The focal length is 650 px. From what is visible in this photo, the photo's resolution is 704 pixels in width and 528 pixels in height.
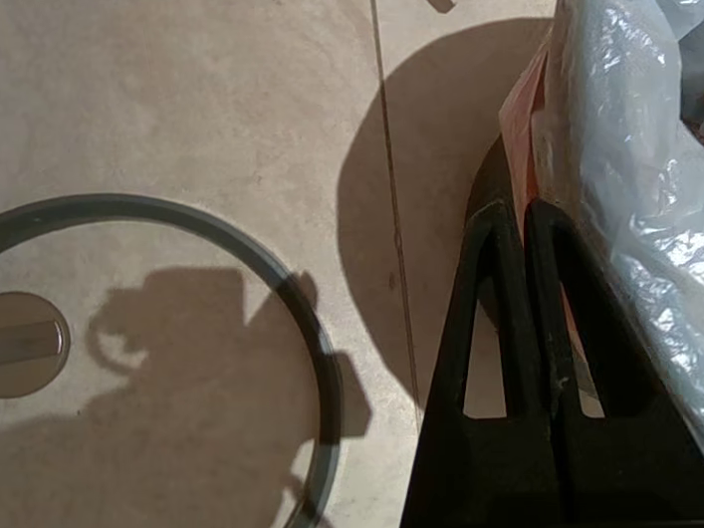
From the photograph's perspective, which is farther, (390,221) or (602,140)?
(390,221)

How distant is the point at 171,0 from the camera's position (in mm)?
409

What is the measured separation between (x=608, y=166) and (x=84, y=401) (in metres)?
0.35

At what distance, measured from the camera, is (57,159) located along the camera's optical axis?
0.40 meters

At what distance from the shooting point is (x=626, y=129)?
0.376 ft

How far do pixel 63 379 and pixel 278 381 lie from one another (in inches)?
4.60

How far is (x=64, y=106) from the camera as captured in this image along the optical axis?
403 mm

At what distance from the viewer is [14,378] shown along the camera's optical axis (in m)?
0.39

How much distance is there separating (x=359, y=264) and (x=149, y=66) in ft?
0.56

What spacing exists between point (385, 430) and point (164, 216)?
0.599 feet

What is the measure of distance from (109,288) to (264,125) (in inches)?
5.15

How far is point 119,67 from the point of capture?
0.41 meters

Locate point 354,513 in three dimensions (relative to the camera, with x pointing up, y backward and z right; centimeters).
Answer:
(-14.8, -39.0, 0.3)

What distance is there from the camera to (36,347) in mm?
392

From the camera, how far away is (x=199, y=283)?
39.8 centimetres

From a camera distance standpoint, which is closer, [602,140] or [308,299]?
[602,140]

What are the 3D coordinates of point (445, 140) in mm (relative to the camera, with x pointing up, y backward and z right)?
(80, -411, 60)

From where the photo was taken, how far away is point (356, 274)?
403mm

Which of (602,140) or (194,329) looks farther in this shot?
(194,329)

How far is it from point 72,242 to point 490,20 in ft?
0.95

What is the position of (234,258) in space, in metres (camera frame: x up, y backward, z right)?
(0.004, -0.400, -0.068)
